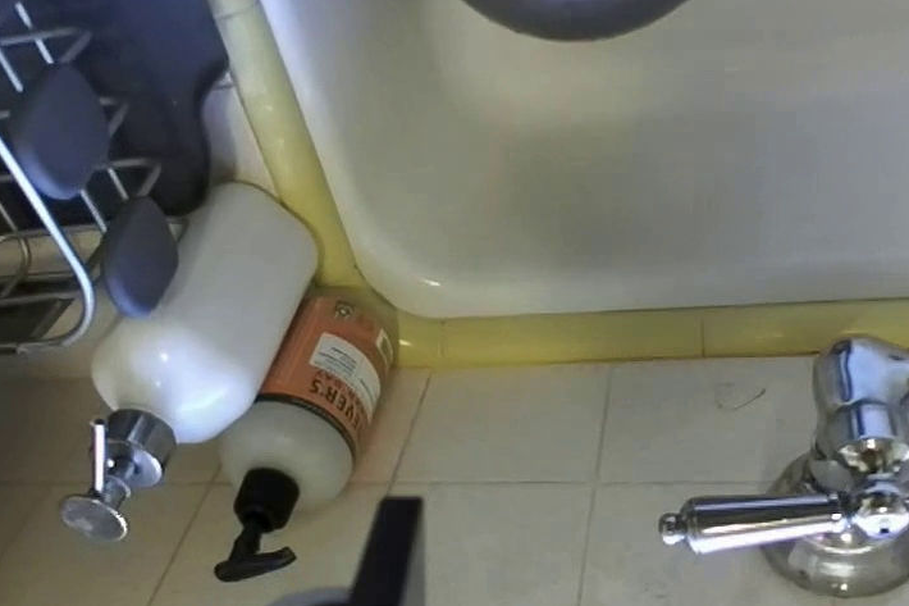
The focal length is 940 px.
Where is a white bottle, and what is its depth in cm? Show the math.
Pixel: (185, 356)
Edge pixels: (117, 323), (243, 413)
Span in pixels = sqrt((243 - 117)^2 + (413 - 323)^2) = 155 px
Actual span: about 6.7 cm
Distance from the camera = focal length * actual span / span in pixels = 940 * 6.7 / 155 = 40.6 cm
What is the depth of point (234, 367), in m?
0.43
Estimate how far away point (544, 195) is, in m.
0.57
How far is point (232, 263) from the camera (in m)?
0.45
